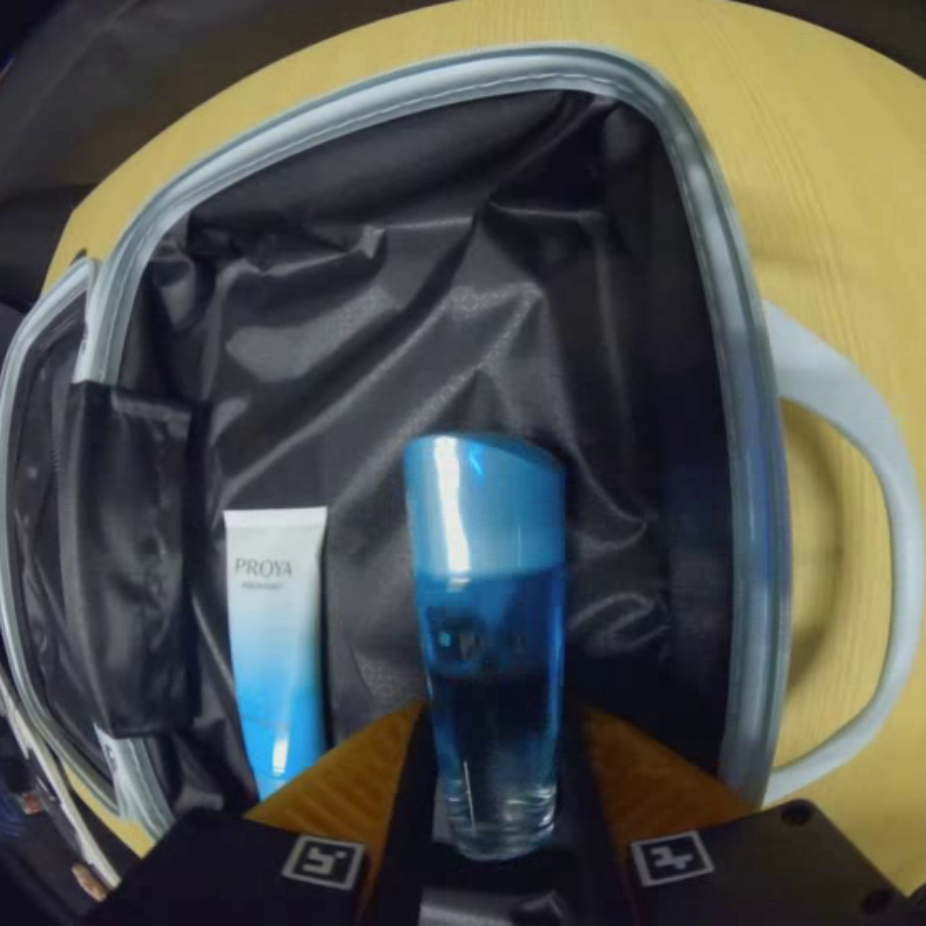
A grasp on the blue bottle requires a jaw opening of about 0.034 m.
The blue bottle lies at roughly 0.121 m from the camera.
